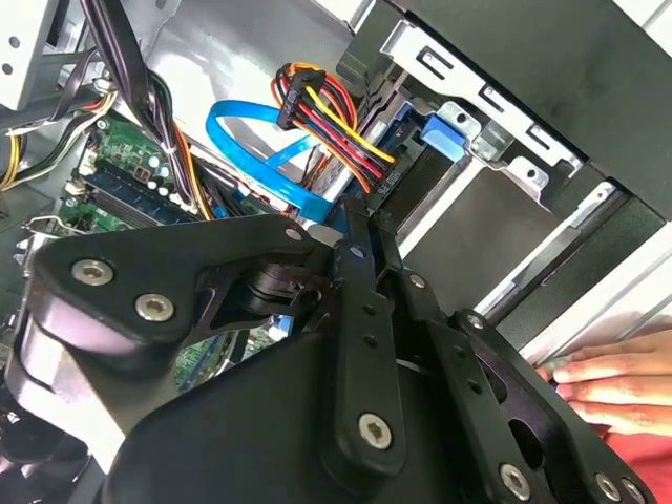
Query: the spot at (66, 331) vs the spot at (516, 301), which is further away
Result: The spot at (516, 301)
Query: Am I right that the spot at (616, 464) is closer to the camera than the spot at (443, 75), or not? Answer yes or no.
Result: Yes
Query: What distance is the spot at (481, 359) from the camera at?
Result: 10.9 cm
Query: Compute the norm of the vector from the spot at (76, 195) to the spot at (249, 202).
Result: 13.6 cm
Query: Quick one: depth of the spot at (76, 195)?
Result: 30.5 cm
Query: i need the depth for the spot at (249, 202)
Result: 28.1 cm
